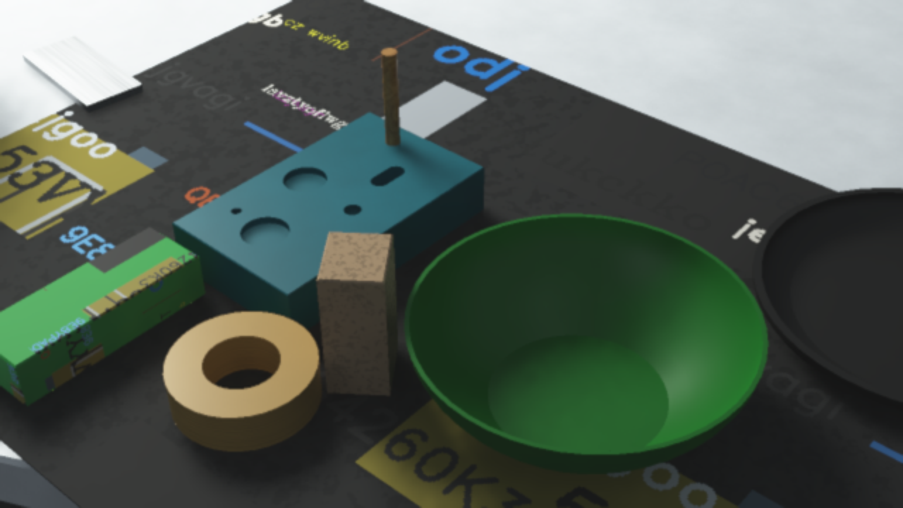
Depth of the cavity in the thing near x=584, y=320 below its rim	4.1 centimetres
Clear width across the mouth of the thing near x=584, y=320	13.7 centimetres
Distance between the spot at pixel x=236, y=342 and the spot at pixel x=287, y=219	7.5 centimetres
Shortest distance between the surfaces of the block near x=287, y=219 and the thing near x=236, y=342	0.7 centimetres
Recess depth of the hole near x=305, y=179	0.4 centimetres
